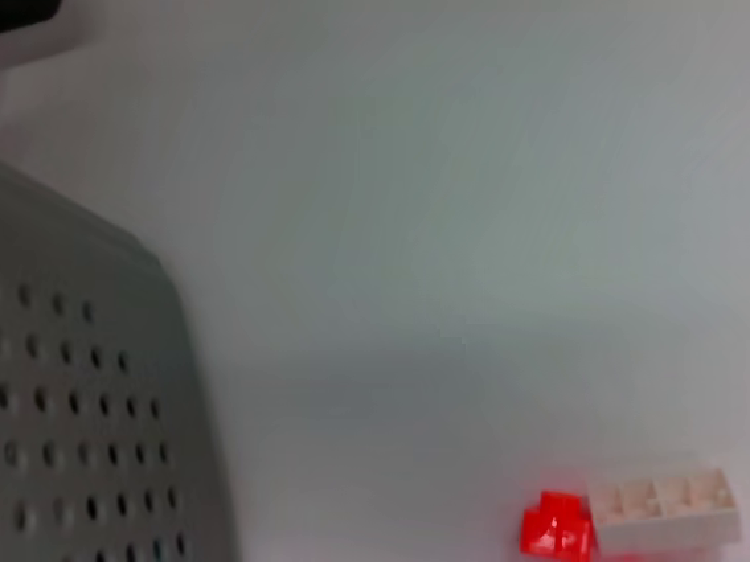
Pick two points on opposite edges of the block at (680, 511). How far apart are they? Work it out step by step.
True size ≈ 3.0 cm
Edges: (594, 524), (736, 503)
Size in the image = √((736 − 594)² + (524 − 503)²) = 144 px
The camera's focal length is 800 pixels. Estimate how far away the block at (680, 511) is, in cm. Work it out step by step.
Distance from the camera = focal length × true size ÷ size in the image = 800 × 3.0 ÷ 144 = 16.7 cm
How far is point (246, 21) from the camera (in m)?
0.245
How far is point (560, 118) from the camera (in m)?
0.218
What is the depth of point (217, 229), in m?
0.232
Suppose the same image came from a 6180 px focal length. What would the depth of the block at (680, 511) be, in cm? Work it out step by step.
Distance from the camera = focal length × true size ÷ size in the image = 6180 × 3.0 ÷ 144 = 128.8 cm
